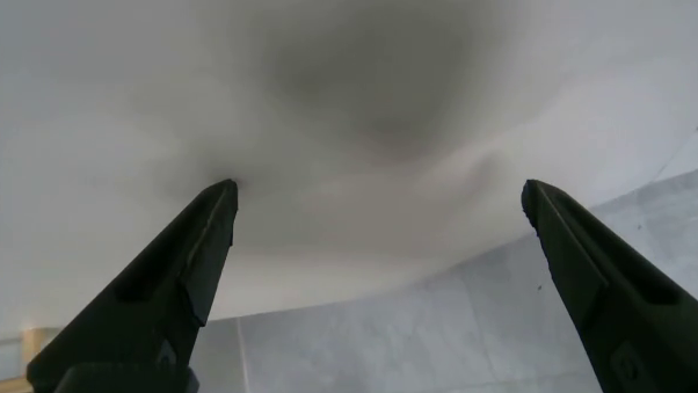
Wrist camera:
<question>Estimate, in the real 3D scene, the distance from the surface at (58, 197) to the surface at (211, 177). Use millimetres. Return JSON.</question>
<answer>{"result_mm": 59}</answer>
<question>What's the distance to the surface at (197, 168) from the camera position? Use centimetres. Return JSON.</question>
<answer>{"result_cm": 15.8}</answer>
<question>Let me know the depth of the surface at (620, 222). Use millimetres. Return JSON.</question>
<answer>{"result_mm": 543}</answer>
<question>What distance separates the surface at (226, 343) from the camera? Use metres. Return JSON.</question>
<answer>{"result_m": 0.834}</answer>
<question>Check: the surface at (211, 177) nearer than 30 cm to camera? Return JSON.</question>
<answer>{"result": true}</answer>
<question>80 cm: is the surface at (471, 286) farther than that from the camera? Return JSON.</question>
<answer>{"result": false}</answer>
